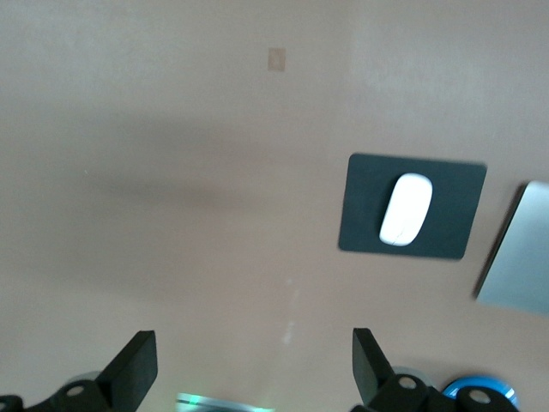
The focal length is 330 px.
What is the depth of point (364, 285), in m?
0.570
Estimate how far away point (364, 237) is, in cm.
54.2
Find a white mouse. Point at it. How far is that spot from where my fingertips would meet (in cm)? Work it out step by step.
Where the fingertips would meet: at (256, 335), depth: about 16.4 cm
White mouse: at (413, 192), depth: about 49.4 cm
Ahead = object depth - fingertip depth = 49.4 - 16.4 = 33.0 cm
Right of the fingertips: about 21.3 cm
Down from the fingertips: about -8.8 cm
Distance = sqrt(ahead^2 + right^2 + down^2) = sqrt(33.0^2 + 21.3^2 + (-8.8)^2) = 40.3 cm
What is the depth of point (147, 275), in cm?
58.5
